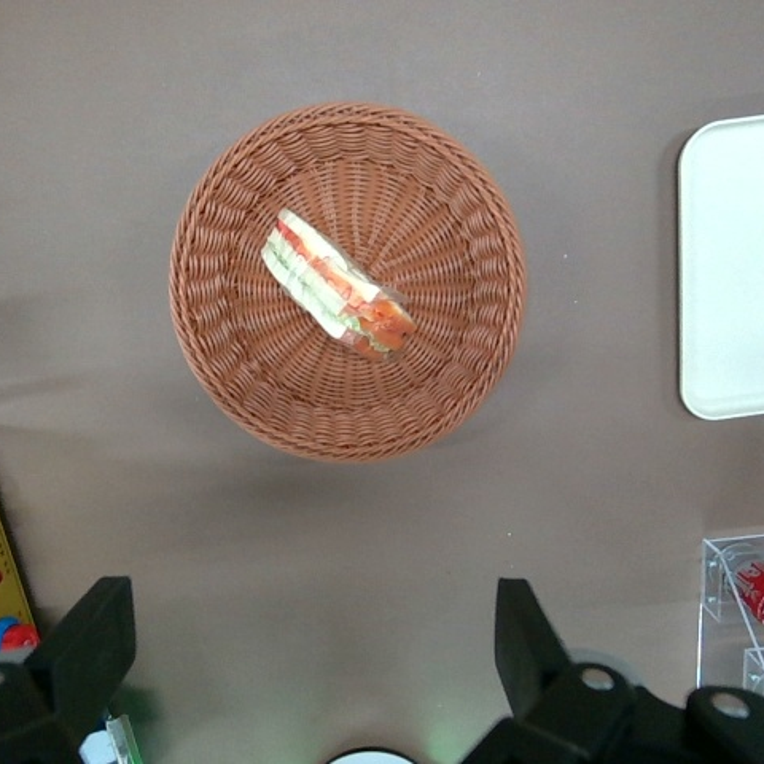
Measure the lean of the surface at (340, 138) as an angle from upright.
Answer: 28 degrees
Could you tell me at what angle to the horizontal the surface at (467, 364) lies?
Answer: 50 degrees
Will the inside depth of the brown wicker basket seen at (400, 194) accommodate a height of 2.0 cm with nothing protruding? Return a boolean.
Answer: true
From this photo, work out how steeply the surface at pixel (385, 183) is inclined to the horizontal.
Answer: 3 degrees
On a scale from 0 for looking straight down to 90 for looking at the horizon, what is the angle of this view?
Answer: 13 degrees
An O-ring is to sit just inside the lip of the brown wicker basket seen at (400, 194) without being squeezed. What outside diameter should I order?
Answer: 27.5 cm
